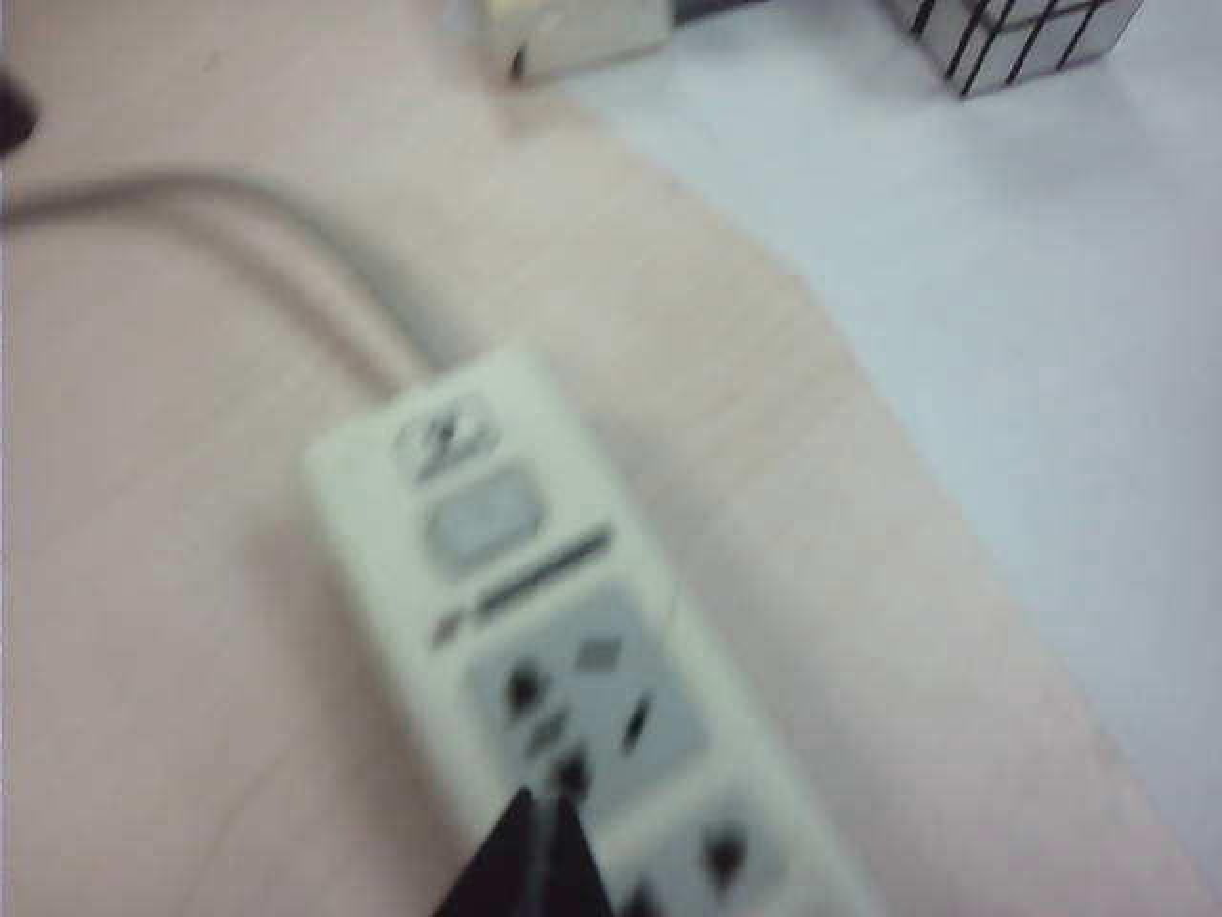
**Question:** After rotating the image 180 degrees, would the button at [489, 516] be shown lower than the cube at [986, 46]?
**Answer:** no

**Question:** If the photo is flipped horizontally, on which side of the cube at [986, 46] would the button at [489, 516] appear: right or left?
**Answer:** right

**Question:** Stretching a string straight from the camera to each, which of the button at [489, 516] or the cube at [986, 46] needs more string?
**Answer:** the cube

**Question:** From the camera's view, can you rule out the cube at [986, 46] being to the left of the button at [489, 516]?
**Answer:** yes

